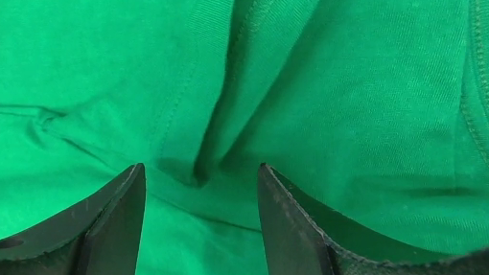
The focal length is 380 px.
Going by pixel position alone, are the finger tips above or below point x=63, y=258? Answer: above
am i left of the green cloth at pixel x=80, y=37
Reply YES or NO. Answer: NO
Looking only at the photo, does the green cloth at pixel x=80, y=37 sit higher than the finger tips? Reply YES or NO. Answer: YES
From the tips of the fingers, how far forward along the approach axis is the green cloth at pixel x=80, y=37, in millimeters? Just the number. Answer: 63
